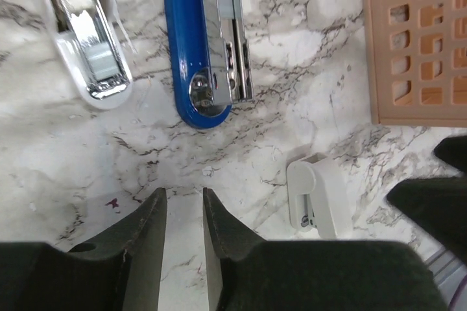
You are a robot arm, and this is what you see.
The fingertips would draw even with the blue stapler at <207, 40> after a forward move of 6 cm.
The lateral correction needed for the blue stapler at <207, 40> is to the right.
